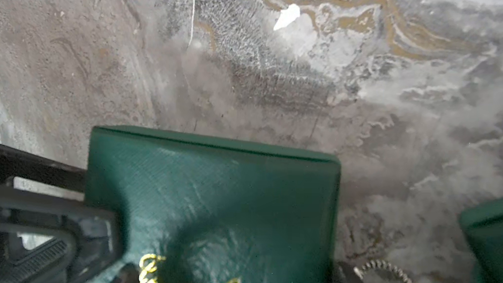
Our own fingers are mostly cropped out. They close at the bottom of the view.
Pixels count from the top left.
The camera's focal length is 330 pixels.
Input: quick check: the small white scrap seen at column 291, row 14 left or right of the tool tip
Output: right
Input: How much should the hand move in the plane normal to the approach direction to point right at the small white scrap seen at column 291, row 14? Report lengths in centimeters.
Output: right 2.1, up 5.4
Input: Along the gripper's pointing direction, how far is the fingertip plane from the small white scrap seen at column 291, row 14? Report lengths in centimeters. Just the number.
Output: 7.6
